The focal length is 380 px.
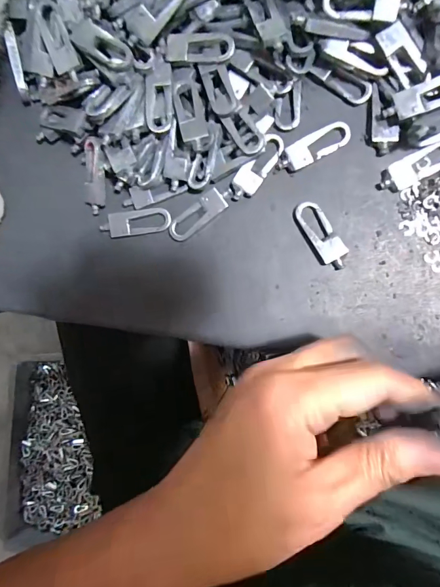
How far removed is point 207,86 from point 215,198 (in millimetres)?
62

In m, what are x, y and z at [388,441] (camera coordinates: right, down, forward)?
(0.066, 0.058, 0.146)

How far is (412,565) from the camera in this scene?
0.850 feet

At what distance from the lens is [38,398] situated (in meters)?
0.911

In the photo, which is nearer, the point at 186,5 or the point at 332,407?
the point at 332,407

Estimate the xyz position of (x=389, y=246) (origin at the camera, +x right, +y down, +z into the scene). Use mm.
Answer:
(98, -27, 217)

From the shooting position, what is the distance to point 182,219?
23.1 cm

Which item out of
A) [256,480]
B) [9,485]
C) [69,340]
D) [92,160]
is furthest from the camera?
[9,485]

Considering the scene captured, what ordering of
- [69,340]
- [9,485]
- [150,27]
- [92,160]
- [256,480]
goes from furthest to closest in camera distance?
[9,485]
[69,340]
[92,160]
[150,27]
[256,480]

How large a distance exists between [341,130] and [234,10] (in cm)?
9.2

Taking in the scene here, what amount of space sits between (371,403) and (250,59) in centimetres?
19.7

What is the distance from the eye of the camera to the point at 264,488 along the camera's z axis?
0.142 m

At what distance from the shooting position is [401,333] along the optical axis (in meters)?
0.217

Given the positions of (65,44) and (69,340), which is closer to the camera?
(65,44)

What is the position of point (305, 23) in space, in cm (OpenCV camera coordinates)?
(4.5, -14.3, 20.0)

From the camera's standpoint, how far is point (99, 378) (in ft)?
1.246

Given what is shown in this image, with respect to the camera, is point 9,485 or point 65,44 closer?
point 65,44

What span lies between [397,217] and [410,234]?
1.2 cm

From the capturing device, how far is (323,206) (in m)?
0.222

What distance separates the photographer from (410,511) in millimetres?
284

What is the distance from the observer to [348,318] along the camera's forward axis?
8.73 inches

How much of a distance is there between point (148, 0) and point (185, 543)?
0.259m

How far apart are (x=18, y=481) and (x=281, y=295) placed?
3.148ft
